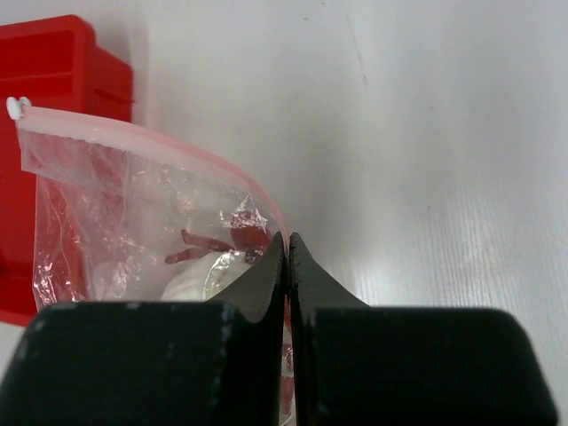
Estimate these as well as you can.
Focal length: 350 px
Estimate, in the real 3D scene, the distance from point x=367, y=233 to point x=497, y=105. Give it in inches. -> My estimate is 5.7 in.
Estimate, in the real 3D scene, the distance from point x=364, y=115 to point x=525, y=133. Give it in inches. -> My estimate is 4.9 in.
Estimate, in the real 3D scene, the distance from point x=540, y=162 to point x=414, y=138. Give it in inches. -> My estimate is 3.7 in.
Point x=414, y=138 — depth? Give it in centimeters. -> 29.1 cm from the camera.
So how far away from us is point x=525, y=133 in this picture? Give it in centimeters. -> Depth: 26.5 cm.
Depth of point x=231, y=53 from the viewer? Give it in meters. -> I'd say 0.346 m.
